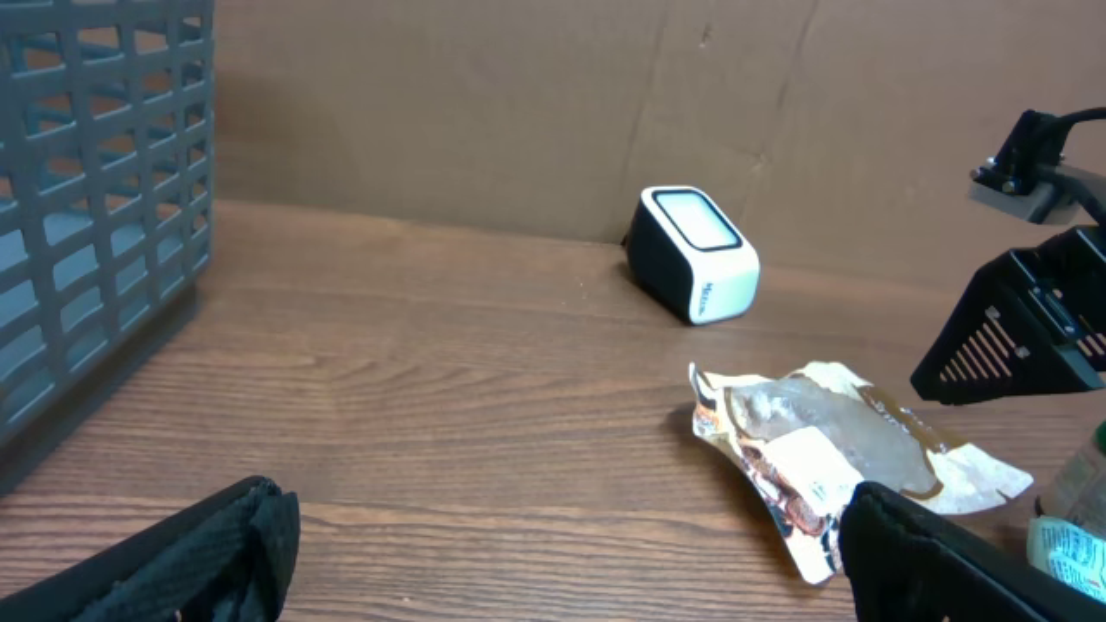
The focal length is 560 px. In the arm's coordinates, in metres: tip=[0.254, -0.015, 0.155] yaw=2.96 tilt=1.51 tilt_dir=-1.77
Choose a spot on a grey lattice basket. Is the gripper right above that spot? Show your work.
Grey lattice basket: pixel (106, 61)
Where the gripper would land: below the picture
Offset right in the picture ≈ -0.207 m
Offset up in the picture ≈ 0.210 m
Picture right, in the arm's axes = (cos(yaw), sin(yaw)) = (cos(2.96), sin(2.96)) = (-0.984, 0.181)
Picture up, in the arm's axes = (-sin(yaw), cos(yaw)) = (-0.181, -0.984)
Move = offset right × picture right + offset up × picture up = -0.207 × (-0.984, 0.181) + 0.210 × (-0.181, -0.984) = (0.166, -0.244) m
Target = tip + move = (0.254, -0.015) + (0.166, -0.244) = (0.420, -0.259) m
Distance to move = √(0.166² + (-0.244)²) = 0.295 m
Lined up (within 0.02 m)? 0.295 ≥ 0.02, so no
